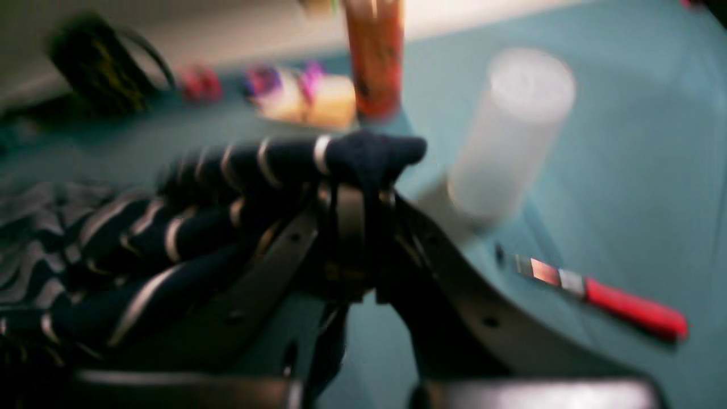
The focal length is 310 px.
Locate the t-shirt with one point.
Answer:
(198,227)

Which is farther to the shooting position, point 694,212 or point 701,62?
point 701,62

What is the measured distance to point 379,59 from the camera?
1.138 ft

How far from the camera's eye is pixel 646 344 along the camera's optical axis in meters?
0.26

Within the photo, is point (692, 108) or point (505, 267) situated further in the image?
point (692, 108)

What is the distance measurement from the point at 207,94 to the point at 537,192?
1.471 ft

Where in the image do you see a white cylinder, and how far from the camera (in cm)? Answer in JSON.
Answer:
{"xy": [511, 130], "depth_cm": 24.7}

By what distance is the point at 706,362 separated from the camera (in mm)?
254

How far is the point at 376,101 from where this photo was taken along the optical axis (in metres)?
0.40

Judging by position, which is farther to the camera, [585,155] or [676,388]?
[585,155]

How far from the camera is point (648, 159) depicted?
0.36 m

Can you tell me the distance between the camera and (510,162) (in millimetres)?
276

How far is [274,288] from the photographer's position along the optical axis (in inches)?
2.59

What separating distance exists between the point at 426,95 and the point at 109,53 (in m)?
0.40

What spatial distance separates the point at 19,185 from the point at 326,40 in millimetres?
446

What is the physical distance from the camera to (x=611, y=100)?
412 mm

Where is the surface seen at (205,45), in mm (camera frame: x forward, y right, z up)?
(495, -254, 255)

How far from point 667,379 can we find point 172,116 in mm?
595

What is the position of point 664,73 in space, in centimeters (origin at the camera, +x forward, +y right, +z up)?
(43.5, 42.6, 18.6)
